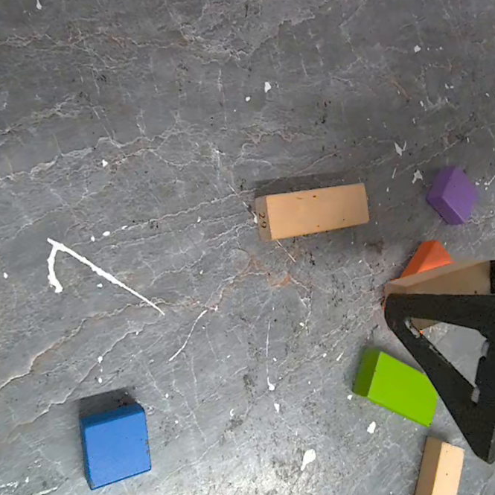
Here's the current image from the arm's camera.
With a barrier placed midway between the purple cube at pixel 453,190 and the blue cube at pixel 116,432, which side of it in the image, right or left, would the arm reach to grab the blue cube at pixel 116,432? left
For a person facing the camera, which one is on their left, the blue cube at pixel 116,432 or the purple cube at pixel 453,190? the purple cube
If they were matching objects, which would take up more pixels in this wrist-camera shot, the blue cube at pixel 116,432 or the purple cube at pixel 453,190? the blue cube
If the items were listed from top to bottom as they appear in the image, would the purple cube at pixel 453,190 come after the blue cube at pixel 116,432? no
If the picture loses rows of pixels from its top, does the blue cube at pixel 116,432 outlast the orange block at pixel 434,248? yes
